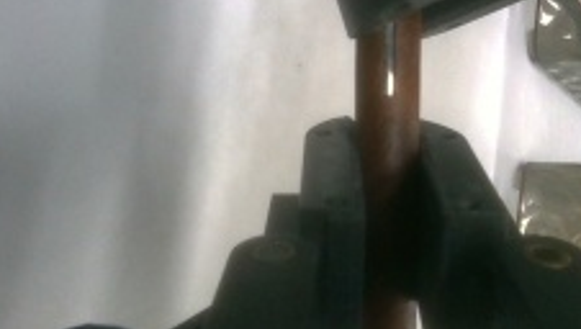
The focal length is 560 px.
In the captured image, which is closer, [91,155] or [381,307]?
[381,307]

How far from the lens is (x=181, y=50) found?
123 millimetres

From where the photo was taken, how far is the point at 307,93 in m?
0.152

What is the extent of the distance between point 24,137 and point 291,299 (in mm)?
64

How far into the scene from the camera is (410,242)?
0.280ft

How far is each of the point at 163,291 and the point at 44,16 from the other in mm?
60

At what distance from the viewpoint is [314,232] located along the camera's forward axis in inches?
2.89

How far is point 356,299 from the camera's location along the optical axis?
0.073 meters

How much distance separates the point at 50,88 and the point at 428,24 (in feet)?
0.223

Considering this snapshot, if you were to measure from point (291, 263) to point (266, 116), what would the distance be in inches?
3.08

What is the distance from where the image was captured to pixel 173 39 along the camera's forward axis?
121mm

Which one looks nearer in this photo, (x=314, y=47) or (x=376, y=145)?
(x=376, y=145)

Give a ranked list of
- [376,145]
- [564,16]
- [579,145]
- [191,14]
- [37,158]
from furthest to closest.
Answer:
[579,145] → [564,16] → [191,14] → [37,158] → [376,145]

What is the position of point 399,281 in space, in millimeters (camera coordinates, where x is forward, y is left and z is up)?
(85, -17, -18)

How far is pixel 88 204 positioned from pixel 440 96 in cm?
13.8

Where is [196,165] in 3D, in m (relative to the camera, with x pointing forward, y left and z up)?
(0.128, 0.021, 0.000)

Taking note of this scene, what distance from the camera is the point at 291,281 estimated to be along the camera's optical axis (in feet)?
0.211

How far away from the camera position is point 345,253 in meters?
0.072

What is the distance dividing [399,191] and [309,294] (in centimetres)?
2.8

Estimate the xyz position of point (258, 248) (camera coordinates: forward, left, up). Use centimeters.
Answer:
(7.0, 0.4, -1.0)

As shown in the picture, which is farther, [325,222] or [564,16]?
[564,16]

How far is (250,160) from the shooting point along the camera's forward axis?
139 mm

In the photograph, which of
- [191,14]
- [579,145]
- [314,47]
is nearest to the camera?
[191,14]
